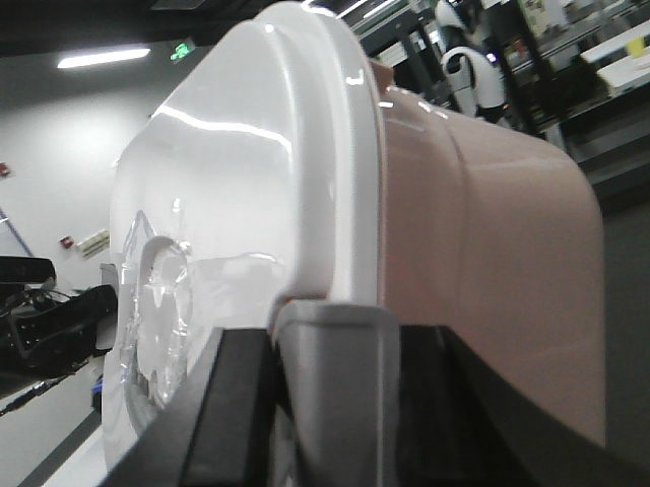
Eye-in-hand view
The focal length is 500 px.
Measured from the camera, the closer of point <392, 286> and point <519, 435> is point <519, 435>.
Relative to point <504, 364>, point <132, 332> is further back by 69 mm.
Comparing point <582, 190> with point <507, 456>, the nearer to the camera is point <507, 456>.
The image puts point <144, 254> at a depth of 231 mm.
